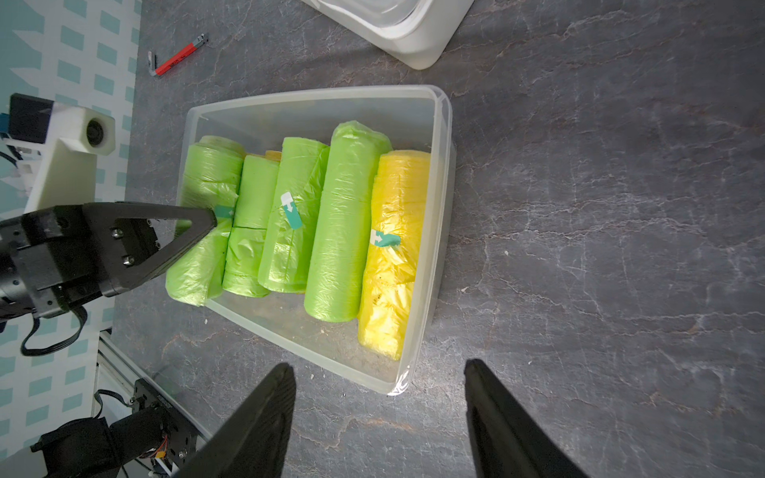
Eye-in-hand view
> The gripper needs to line up with the yellow roll near [397, 208]; what side-to-side move does that take? Report lengths in cm. Digits only. Count right as positive.
+1.3
> Forward gap along the gripper's pointing direction between gripper tips and the yellow roll near [397, 208]? Report lengths in cm. Digits only.
10.7
> Please report the up or down distance, in the wrist camera image, between the gripper's pointing line and the yellow roll near [397, 208]. Report lengths in cm. Digits only. Use signs: + is up.
+2.0
